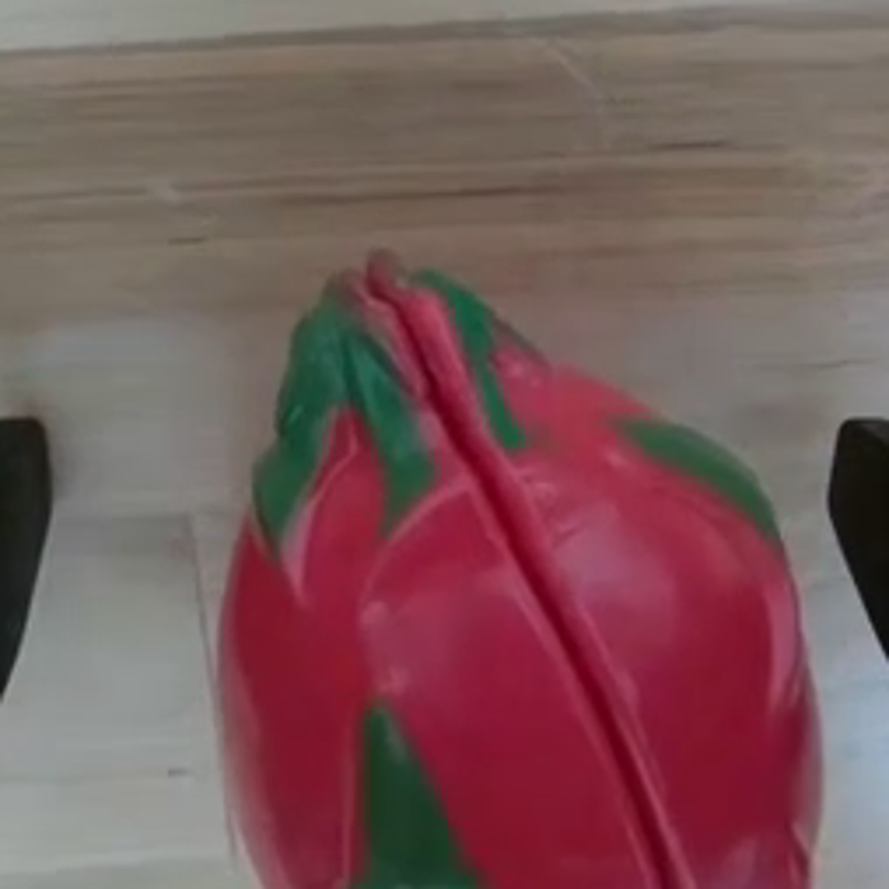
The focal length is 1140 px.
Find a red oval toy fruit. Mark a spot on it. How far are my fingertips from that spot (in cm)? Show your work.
Where the fingertips would meet: pixel (450, 483), depth ≈ 11.0 cm
Red oval toy fruit: pixel (519, 715), depth ≈ 6.9 cm
Ahead = object depth − fingertip depth = 6.9 − 11.0 = -4.1 cm
Right of the fingertips ≈ 0.1 cm
Down from the fingertips ≈ 0.7 cm
Total distance = √(ahead² + right² + down²) = √((-4.1)² + 0.1² + 0.7²) = 4.2 cm
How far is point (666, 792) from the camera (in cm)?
6.9
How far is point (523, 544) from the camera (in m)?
0.071
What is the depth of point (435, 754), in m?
0.069
